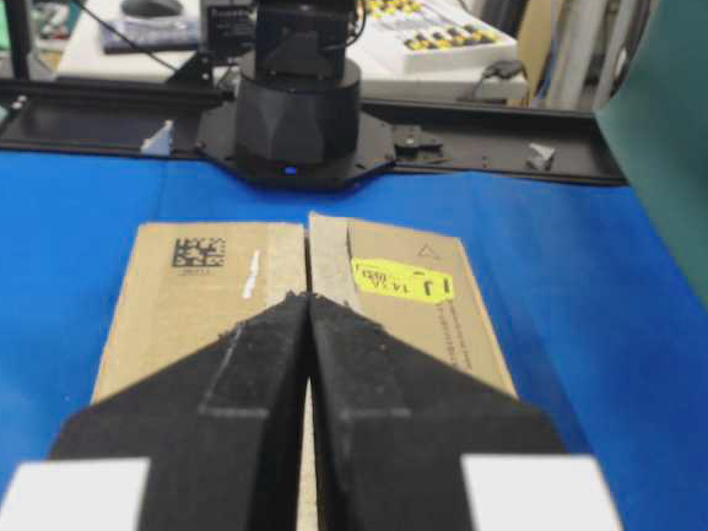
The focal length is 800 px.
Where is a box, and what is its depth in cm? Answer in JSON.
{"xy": [199, 278], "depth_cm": 45.5}
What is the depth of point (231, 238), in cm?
48.9
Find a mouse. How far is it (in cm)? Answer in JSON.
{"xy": [147, 3], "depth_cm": 121.8}
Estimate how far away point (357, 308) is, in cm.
43.5
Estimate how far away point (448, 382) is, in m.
0.108
